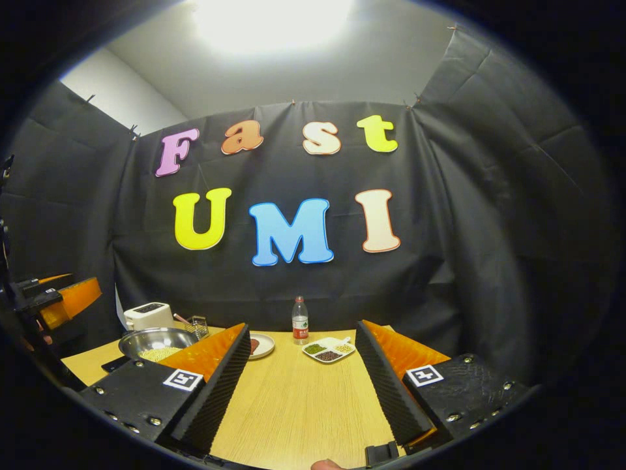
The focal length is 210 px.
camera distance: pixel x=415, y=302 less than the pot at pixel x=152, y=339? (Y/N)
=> N
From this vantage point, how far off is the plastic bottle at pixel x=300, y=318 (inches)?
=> roughly 27.9 inches
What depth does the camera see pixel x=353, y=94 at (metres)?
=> roughly 1.855 metres
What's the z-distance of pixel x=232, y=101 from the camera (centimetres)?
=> roughly 190.0 centimetres
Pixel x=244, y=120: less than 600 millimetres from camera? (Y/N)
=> N
